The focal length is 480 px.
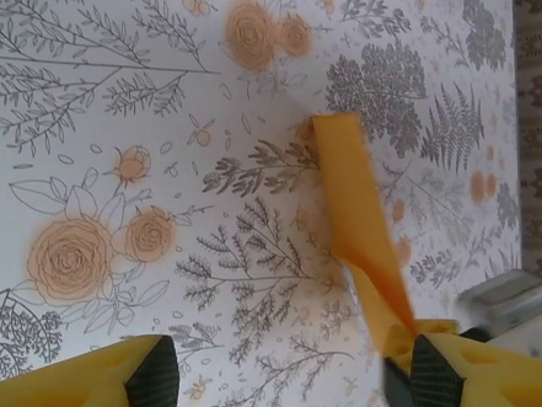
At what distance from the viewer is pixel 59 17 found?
8.74 inches

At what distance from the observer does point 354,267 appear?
344 millimetres

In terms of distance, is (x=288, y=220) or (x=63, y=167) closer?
(x=63, y=167)

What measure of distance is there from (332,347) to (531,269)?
1.694ft

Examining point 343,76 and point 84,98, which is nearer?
point 84,98

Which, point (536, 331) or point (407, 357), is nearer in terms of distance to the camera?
point (536, 331)

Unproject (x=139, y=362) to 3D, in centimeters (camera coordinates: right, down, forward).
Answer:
(-2.1, 2.5, 7.8)

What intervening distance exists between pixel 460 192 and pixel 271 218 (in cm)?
28.8

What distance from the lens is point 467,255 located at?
1.763 feet

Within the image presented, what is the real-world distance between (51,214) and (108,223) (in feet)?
0.09

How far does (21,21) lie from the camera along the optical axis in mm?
211

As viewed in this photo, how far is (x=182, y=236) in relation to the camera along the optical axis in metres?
0.28

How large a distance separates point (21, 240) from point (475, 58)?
20.13 inches

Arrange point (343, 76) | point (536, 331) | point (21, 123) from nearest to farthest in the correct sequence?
point (536, 331), point (21, 123), point (343, 76)

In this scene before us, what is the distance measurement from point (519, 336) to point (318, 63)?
0.766 feet

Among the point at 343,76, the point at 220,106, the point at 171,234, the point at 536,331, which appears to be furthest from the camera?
the point at 343,76

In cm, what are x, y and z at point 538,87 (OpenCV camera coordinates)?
(40.9, -17.6, 70.6)

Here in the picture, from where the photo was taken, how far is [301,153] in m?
0.34

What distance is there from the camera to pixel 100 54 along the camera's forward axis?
0.24 meters

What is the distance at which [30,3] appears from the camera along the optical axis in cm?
21.3

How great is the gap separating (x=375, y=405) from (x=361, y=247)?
0.555 ft

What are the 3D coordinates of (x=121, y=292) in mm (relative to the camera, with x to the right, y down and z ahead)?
(-77, 45, 250)

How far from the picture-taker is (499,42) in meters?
0.59
